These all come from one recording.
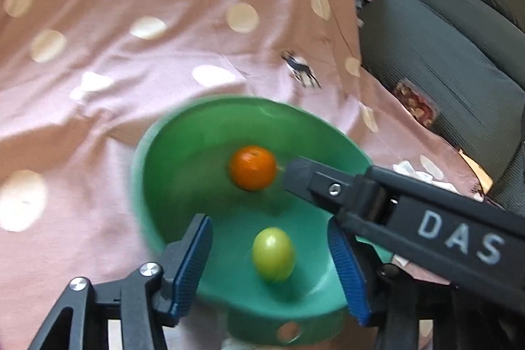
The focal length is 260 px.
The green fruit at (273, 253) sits 17 cm from the camera.
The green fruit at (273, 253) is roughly 3 cm across.
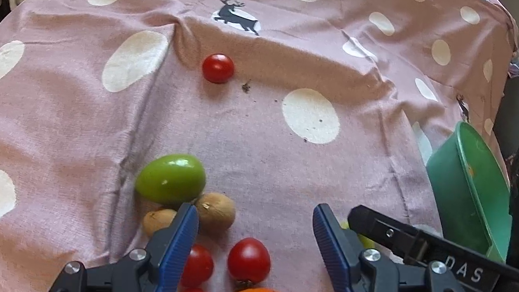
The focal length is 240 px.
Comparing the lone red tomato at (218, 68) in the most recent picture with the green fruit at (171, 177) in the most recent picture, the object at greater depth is the lone red tomato.
